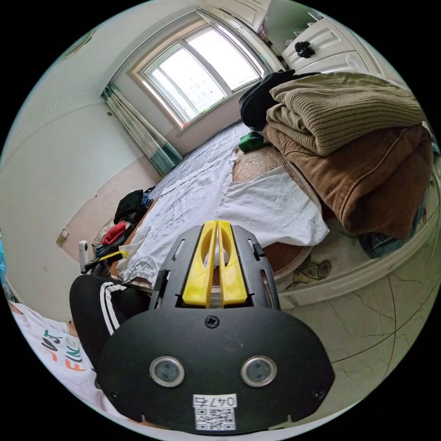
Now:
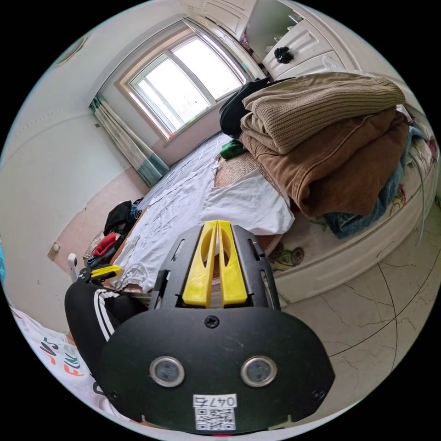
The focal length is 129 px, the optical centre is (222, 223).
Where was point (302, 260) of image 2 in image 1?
[329, 274]
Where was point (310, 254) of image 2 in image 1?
[337, 269]
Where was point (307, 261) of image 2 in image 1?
[332, 275]
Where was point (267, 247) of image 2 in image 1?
[294, 258]
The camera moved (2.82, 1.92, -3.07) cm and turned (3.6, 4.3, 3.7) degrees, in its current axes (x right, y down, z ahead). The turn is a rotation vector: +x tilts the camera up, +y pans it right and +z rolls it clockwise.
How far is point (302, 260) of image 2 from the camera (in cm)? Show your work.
In image 1: (329, 274)
Lens distortion: too large to triangulate
Estimated depth ~ 21.1 cm
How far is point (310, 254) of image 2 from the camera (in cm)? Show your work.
In image 1: (337, 269)
Lens distortion: too large to triangulate
Estimated depth ~ 20.7 cm
